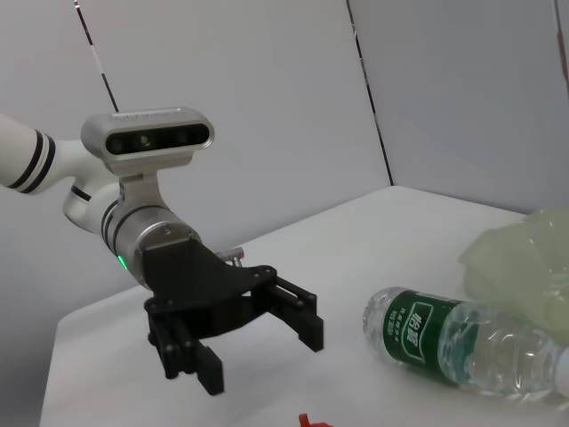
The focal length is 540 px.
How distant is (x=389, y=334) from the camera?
429mm

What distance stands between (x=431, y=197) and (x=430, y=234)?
0.500 feet

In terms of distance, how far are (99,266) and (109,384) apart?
31.9 cm

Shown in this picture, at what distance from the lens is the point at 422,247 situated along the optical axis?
0.680 m

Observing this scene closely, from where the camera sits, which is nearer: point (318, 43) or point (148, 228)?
point (148, 228)

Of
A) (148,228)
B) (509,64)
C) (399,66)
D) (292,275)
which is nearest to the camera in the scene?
(148,228)

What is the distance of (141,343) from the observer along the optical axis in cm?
65.3

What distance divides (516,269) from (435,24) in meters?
0.366

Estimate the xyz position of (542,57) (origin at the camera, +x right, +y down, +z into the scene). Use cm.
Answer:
(26.6, -16.6, 57.4)

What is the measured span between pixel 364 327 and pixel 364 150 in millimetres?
539

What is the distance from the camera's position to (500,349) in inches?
14.54

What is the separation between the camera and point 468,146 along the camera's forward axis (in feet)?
2.435

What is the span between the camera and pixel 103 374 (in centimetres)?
61.0

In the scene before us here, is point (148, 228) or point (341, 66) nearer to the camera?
point (148, 228)

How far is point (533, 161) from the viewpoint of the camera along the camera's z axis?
642 mm

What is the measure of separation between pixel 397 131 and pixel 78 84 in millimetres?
504

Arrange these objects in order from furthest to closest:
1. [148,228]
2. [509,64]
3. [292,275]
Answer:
[292,275], [509,64], [148,228]

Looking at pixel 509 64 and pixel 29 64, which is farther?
pixel 29 64

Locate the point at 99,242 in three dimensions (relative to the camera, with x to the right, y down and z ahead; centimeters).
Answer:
(-30.3, 4.4, 85.7)

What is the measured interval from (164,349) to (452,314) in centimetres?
20.6

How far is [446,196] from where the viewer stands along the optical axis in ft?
2.753

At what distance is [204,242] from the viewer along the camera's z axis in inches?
36.09

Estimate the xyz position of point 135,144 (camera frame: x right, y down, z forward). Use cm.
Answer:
(-11.6, -5.3, 40.4)
